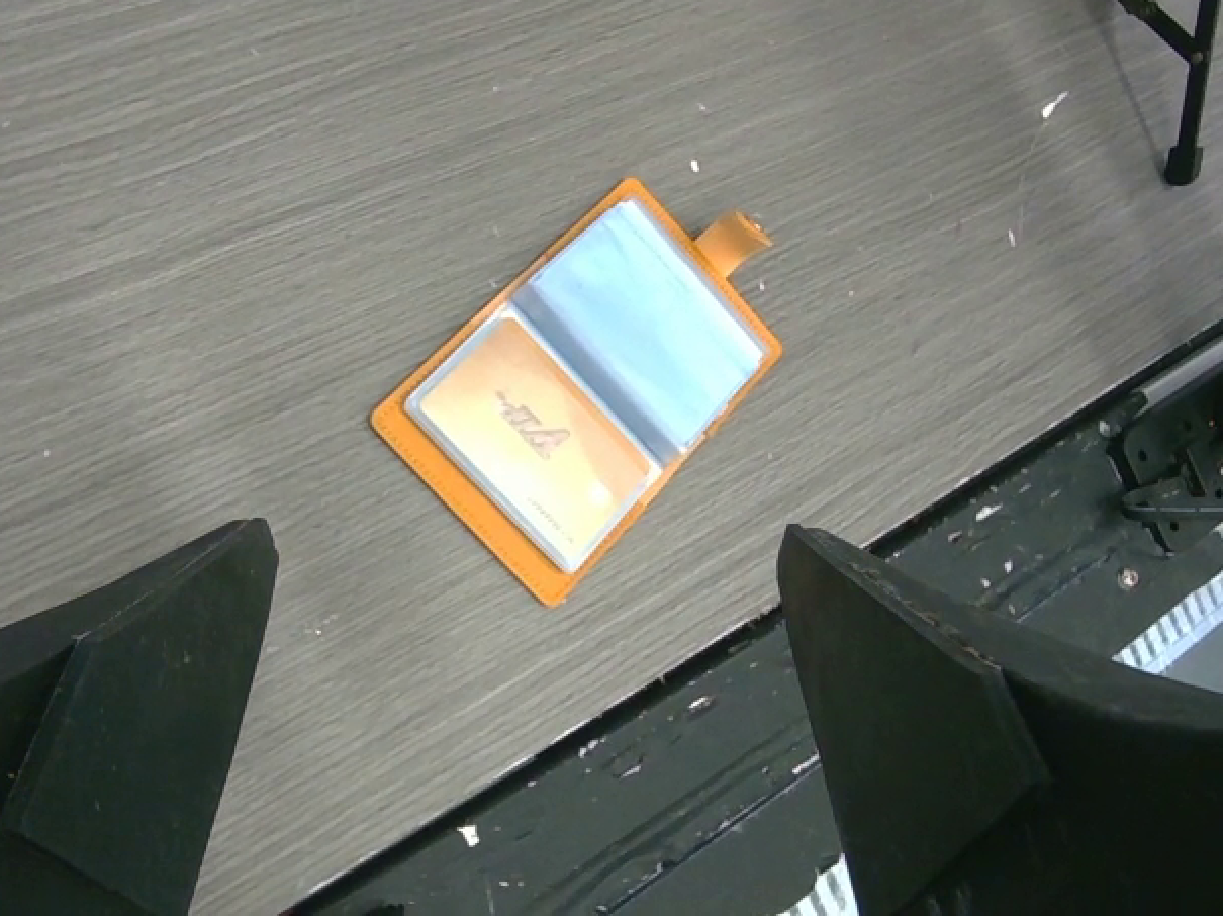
the orange card holder near column 524, row 421 measured length: 17.1 cm.
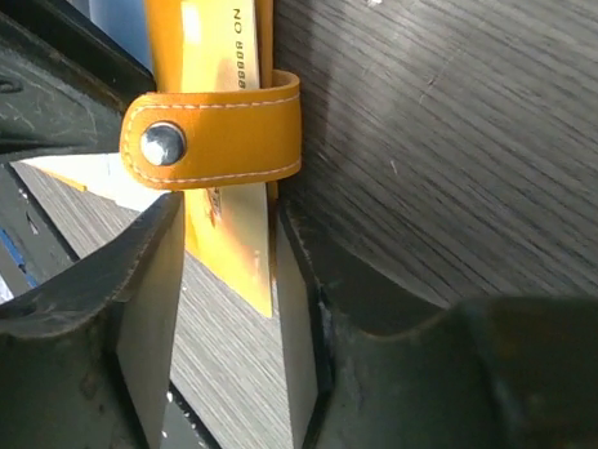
the orange strap near column 237, row 125 measured length: 4.0 cm.
